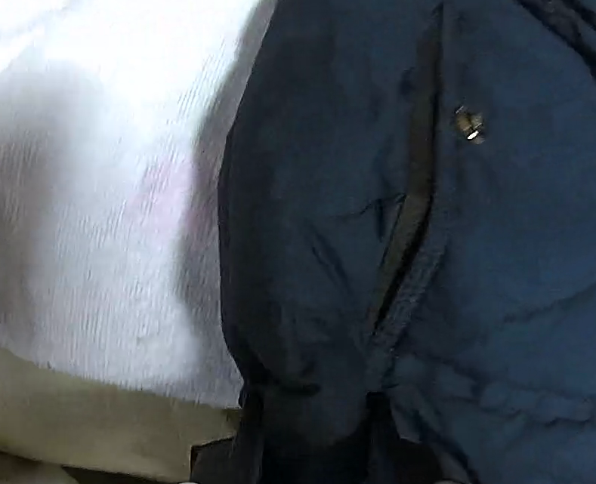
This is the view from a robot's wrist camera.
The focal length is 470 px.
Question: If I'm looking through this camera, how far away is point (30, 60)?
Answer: ~11.6 cm.

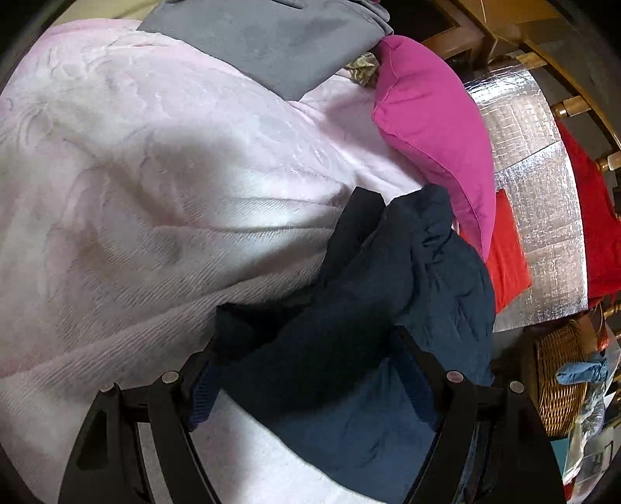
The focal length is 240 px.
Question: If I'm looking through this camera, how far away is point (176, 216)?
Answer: ~12.4 cm.

